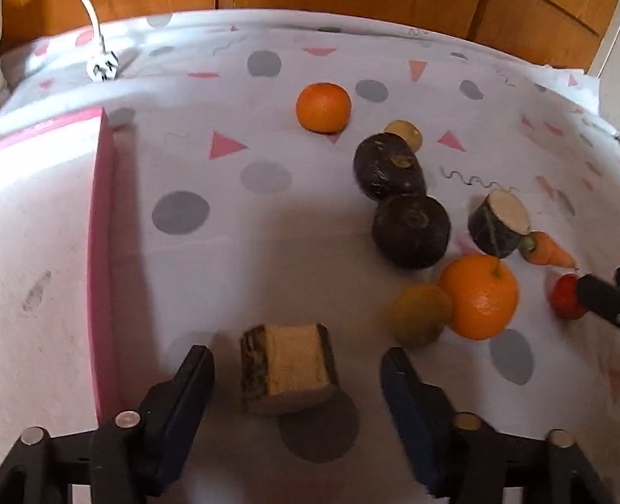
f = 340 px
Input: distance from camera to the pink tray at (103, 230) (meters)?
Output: 0.143 meters
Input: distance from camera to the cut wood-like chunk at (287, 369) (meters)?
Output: 0.101 meters
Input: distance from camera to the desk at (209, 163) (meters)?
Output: 0.197 meters
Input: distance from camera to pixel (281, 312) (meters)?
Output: 0.145 meters
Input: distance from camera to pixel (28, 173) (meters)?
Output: 0.173 meters
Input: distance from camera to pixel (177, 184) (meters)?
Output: 0.182 meters
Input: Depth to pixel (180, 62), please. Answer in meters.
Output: 0.270 meters
